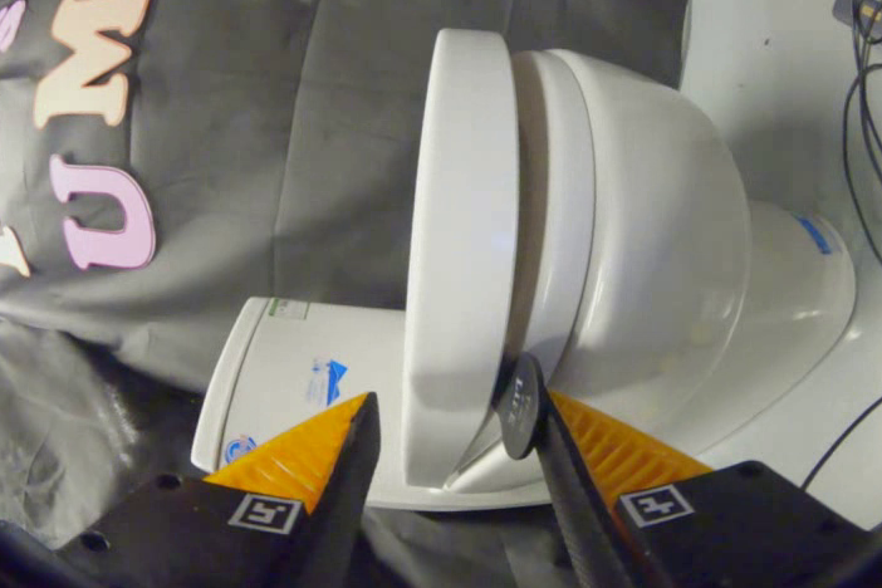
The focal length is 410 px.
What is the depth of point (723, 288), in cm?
15.4
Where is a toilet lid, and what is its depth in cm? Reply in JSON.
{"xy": [465, 200], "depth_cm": 13.3}
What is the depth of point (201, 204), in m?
0.680
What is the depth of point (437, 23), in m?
0.610
